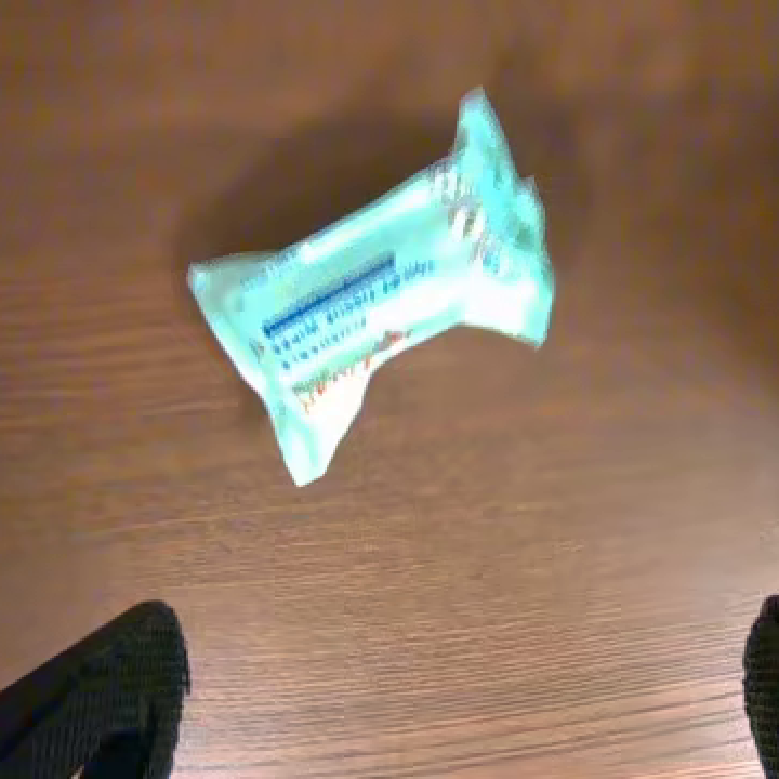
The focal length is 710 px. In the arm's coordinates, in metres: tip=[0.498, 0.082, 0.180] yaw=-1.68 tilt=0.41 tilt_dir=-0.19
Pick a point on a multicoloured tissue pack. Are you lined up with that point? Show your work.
Multicoloured tissue pack: at (431, 262)
Going straight down, the gripper lands at: (464, 452)
Offset right in the image ≈ -0.011 m
Offset up in the image ≈ 0.068 m
Image right, in the arm's axes = (cos(yaw), sin(yaw)) = (cos(-1.68), sin(-1.68)) = (-0.109, -0.994)
Image up, in the arm's axes = (-sin(yaw), cos(yaw)) = (0.994, -0.109)
Move = offset right · image right + offset up · image up = -0.011 · (-0.109, -0.994) + 0.068 · (0.994, -0.109) = (0.069, 0.004) m
New position = tip + move = (0.498, 0.082) + (0.069, 0.004) = (0.567, 0.086) m
Length of the move = √(0.069² + 0.004²) = 0.069 m
Lined up (within 0.02 m)? 0.069 ≥ 0.02, so no
